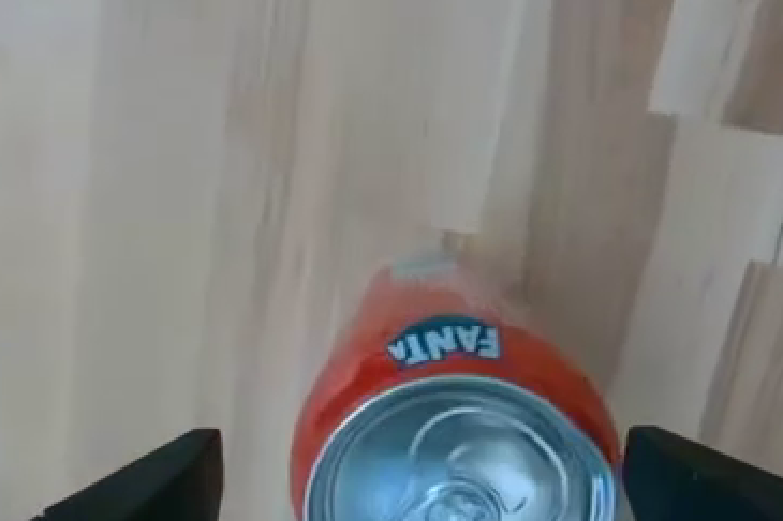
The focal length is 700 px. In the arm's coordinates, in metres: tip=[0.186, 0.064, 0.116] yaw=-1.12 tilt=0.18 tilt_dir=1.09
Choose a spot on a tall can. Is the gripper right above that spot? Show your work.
Tall can: at (455, 444)
Where the gripper would land: (432, 442)
Offset right in the image ≈ 0.004 m
Offset up in the image ≈ -0.001 m
Image right, in the arm's axes = (cos(yaw), sin(yaw)) = (cos(-1.12), sin(-1.12)) = (0.436, -0.900)
Image up, in the arm's axes = (-sin(yaw), cos(yaw)) = (0.900, 0.436)
Move = offset right × image right + offset up × image up = 0.004 × (0.436, -0.900) + (-0.001) × (0.900, 0.436) = (0.001, -0.004) m
Target = tip + move = (0.186, 0.064) + (0.001, -0.004) = (0.187, 0.060) m
Length of the move = √(0.001² + (-0.004)²) = 0.004 m
Lined up (within 0.02 m)? 0.004 < 0.02, so yes
